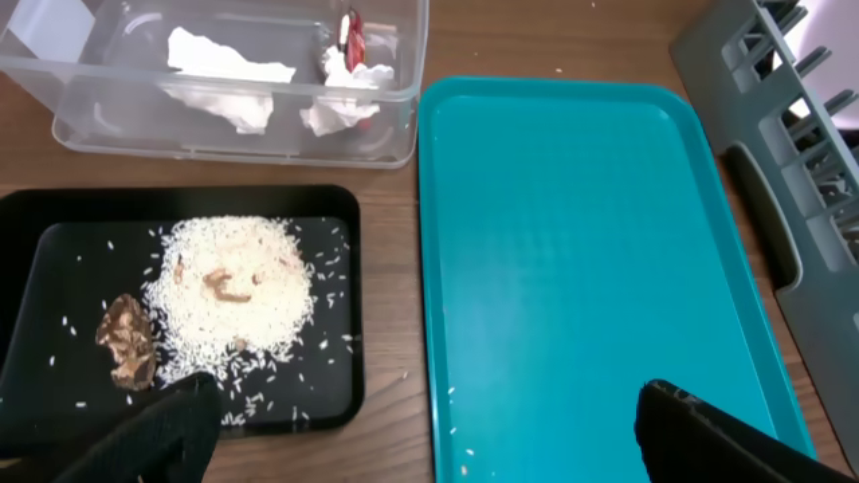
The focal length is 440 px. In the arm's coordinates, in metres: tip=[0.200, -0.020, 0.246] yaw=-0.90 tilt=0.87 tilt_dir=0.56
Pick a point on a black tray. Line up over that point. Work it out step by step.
Black tray: pixel (39, 213)
Going straight down, the gripper lands at: (385, 419)
Gap right in the image ≈ -0.280 m
Gap up in the image ≈ 0.146 m
Image right, in the arm's axes = (cos(yaw), sin(yaw)) = (cos(-0.90), sin(-0.90)) = (0.622, -0.783)
Image up, in the arm's axes = (-sin(yaw), cos(yaw)) = (0.783, 0.622)
Move = gap right · image right + gap up · image up = -0.280 · (0.622, -0.783) + 0.146 · (0.783, 0.622) = (-0.060, 0.310) m
Goal = tip + move = (0.200, -0.020) + (-0.060, 0.310) = (0.140, 0.290) m
Length of the move = √((-0.060)² + 0.310²) = 0.316 m
Lined up already (within 0.02 m)? 0.316 ≥ 0.02, so no
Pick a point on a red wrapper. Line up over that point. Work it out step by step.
Red wrapper: pixel (352, 32)
Going straight down, the gripper lands at: (385, 419)
Gap right in the image ≈ -0.049 m
Gap up in the image ≈ 0.334 m
Image right, in the arm's axes = (cos(yaw), sin(yaw)) = (cos(-0.90), sin(-0.90)) = (0.622, -0.783)
Image up, in the arm's axes = (-sin(yaw), cos(yaw)) = (0.783, 0.622)
Move = gap right · image right + gap up · image up = -0.049 · (0.622, -0.783) + 0.334 · (0.783, 0.622) = (0.231, 0.246) m
Goal = tip + move = (0.200, -0.020) + (0.231, 0.246) = (0.431, 0.226) m
Length of the move = √(0.231² + 0.246²) = 0.337 m
Lined up already (within 0.02 m)? 0.337 ≥ 0.02, so no
